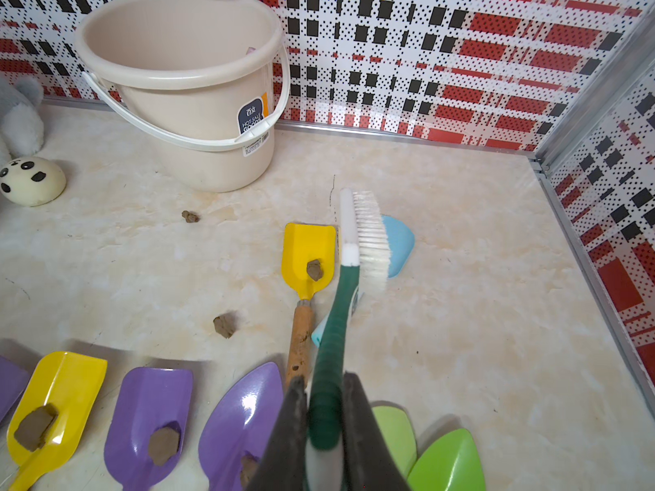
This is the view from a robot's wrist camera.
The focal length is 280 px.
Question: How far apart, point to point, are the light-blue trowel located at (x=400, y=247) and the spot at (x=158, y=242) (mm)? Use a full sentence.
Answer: In the real scene, the light-blue trowel located at (x=400, y=247) and the spot at (x=158, y=242) are separated by 329 millimeters, point to point.

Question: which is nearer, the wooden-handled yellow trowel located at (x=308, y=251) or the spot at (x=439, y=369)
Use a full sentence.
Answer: Of the wooden-handled yellow trowel located at (x=308, y=251) and the spot at (x=439, y=369), the one in front from the camera's view is the spot at (x=439, y=369).

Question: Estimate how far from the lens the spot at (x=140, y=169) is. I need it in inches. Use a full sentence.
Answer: Looking through the camera, the spot at (x=140, y=169) is about 17.1 inches away.

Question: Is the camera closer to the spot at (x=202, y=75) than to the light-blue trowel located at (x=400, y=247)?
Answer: Yes

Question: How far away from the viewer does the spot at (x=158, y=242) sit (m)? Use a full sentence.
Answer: From the viewpoint of this photo, the spot at (x=158, y=242) is 0.368 meters away.

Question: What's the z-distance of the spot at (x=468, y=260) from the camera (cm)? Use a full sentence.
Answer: The range from the camera to the spot at (x=468, y=260) is 39.2 centimeters.

